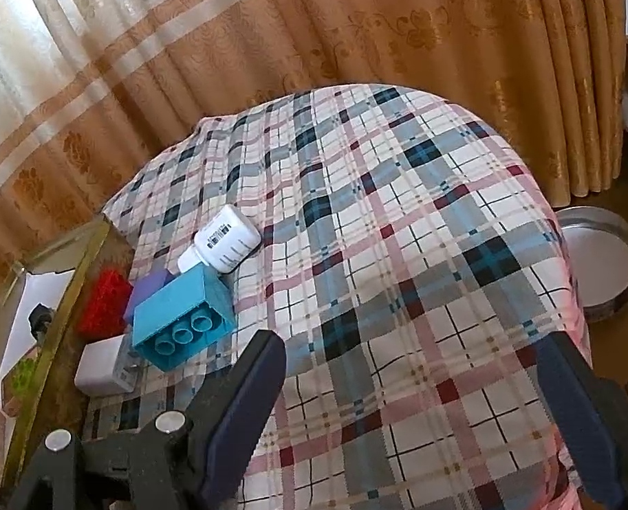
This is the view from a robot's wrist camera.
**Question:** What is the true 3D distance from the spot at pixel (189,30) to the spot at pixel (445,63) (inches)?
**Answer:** roughly 17.5 in

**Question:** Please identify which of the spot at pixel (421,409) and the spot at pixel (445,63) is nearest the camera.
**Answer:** The spot at pixel (421,409) is closest.

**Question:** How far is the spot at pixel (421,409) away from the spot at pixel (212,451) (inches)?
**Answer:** They're about 4.1 in apart.

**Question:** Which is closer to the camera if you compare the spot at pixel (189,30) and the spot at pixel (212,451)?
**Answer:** Closer: the spot at pixel (212,451)

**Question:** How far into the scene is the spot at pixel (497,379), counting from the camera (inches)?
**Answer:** 5.8 in or so.

